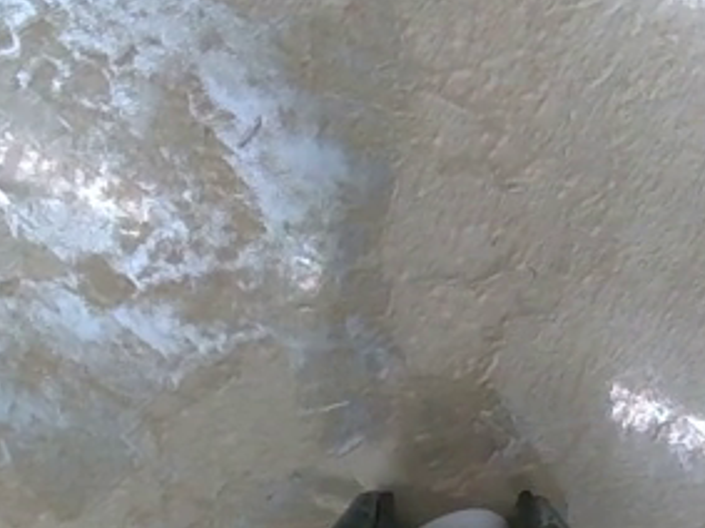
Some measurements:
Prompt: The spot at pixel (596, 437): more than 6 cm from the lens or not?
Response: yep

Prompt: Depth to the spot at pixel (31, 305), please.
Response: 14.6 cm

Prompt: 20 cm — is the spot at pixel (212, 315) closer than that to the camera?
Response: yep

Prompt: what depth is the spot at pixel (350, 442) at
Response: 14.6 cm

